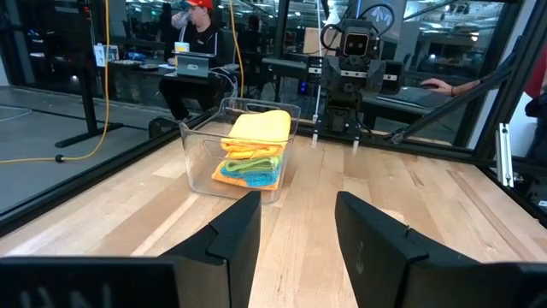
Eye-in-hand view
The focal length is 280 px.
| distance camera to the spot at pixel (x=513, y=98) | 0.61 m |
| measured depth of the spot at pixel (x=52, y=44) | 2.12 m |
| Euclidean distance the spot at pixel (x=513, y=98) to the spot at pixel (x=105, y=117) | 3.08 m |
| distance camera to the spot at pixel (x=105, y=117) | 2.73 m |
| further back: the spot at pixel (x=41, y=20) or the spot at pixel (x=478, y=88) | The spot at pixel (x=41, y=20) |
